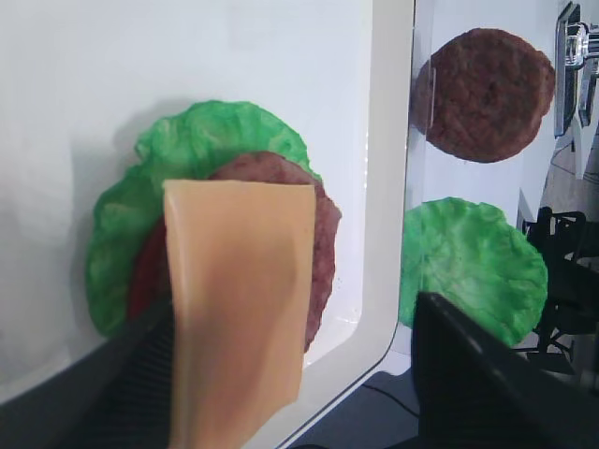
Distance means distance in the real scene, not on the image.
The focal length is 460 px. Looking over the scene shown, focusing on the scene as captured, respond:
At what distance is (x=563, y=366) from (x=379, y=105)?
3255 mm

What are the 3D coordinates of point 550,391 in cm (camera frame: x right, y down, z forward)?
(4.0, 3.0, 7.4)

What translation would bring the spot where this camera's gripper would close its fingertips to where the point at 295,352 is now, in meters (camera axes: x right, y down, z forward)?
(-0.003, 0.024, 0.040)

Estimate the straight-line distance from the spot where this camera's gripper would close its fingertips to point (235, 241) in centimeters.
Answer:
2.7

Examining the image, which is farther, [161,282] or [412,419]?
[412,419]

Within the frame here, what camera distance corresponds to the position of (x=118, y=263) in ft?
0.477

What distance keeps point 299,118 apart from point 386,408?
0.428 metres

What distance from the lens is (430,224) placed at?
339mm

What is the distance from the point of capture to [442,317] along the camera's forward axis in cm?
10.1

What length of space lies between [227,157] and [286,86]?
74 millimetres

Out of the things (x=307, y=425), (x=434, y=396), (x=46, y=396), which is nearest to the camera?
(x=46, y=396)

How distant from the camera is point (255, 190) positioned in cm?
13.5

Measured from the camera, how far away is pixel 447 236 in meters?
0.335

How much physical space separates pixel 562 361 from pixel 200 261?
3402 mm

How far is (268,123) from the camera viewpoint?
0.188 meters

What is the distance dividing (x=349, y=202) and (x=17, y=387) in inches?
7.77

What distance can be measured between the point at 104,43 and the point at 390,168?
0.190 metres

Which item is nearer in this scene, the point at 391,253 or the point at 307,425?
the point at 307,425

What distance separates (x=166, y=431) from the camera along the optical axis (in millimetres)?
99

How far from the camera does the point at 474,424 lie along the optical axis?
0.279 ft

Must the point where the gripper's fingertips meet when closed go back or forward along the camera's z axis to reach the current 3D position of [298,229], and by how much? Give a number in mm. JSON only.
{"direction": "forward", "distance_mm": 35}

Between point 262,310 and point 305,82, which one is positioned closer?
point 262,310

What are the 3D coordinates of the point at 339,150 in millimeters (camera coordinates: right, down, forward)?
(23, -33, 275)

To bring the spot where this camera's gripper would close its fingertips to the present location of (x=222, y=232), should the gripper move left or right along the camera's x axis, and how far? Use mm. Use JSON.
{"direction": "left", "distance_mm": 22}

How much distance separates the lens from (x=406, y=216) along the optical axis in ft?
1.004

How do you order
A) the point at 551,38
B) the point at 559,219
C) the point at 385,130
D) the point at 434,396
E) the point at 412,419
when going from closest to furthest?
the point at 434,396, the point at 385,130, the point at 412,419, the point at 551,38, the point at 559,219

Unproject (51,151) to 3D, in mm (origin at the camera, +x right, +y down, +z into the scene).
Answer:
(-80, -17, 148)
